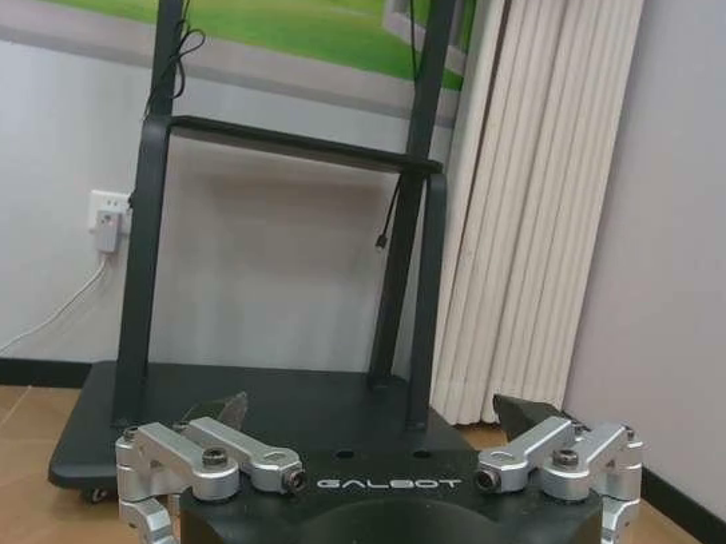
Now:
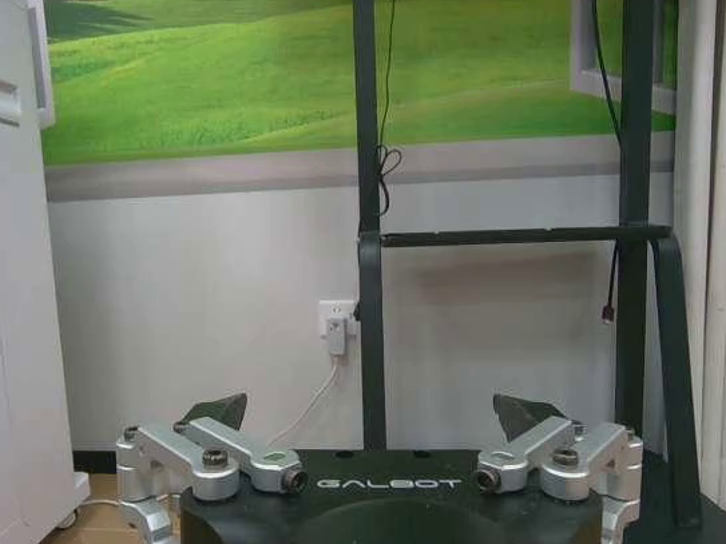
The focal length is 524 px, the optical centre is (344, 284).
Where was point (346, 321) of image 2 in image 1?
[122, 216]
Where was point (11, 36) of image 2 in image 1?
out of view
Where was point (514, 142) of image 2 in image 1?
[322, 64]
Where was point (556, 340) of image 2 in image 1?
[333, 267]
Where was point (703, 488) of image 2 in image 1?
[433, 402]
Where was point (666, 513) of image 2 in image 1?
[400, 421]
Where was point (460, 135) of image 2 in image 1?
[271, 43]
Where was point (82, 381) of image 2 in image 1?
out of view
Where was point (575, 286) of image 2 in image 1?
[357, 218]
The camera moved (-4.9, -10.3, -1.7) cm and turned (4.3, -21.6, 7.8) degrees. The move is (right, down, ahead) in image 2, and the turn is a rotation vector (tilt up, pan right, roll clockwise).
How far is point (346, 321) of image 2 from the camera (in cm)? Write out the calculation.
Match in image 1: (122, 216)
Lens distortion: small
Corrected for the turn = (122, 216) rotated by (-4.3, 21.6, -7.8) degrees = (328, 275)
Shift in y = 275 - 321 = -46 px
Pixels from centre = 275 - 284 = -9 px
Depth = (focal length × move down - pixels from centre × move ahead) / shift = (524 × (-10.3) - (-9) × (-1.7)) / (-46) = (-5397.2 - 15.3) / (-46) = -5412.5 / (-46) = 117.7 cm
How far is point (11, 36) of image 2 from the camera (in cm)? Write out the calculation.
Match in image 1: out of view, so can't triangulate
Estimated depth ≈ 90.4 cm
